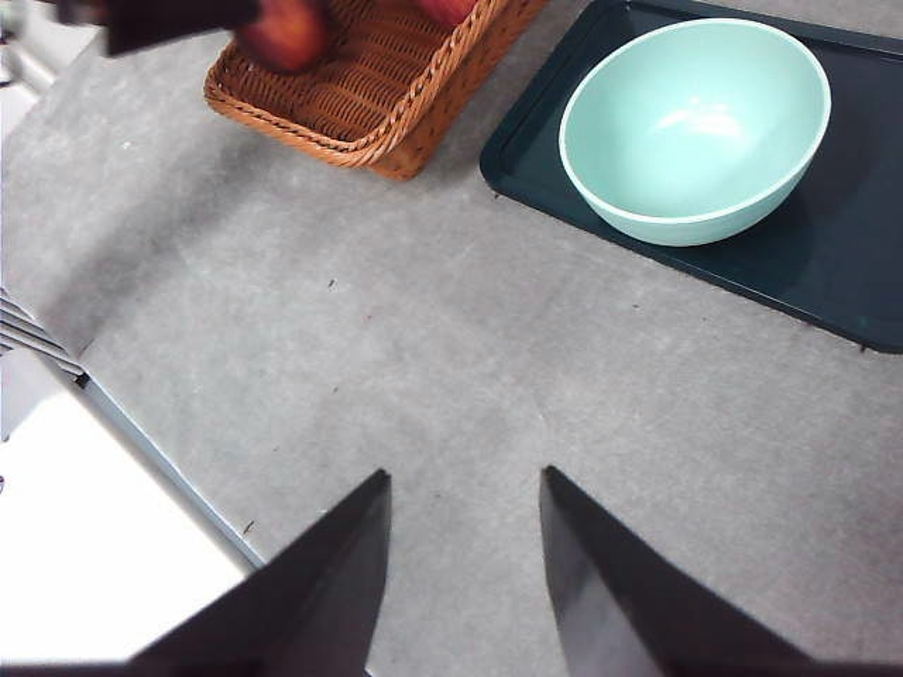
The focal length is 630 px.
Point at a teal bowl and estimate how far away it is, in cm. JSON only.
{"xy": [694, 127], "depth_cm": 35.5}
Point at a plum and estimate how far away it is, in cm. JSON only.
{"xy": [285, 31], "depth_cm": 40.4}
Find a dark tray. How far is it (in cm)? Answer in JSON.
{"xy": [847, 270], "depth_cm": 30.0}
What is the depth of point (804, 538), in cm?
26.5
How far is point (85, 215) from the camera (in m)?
0.549
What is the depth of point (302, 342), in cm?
40.5
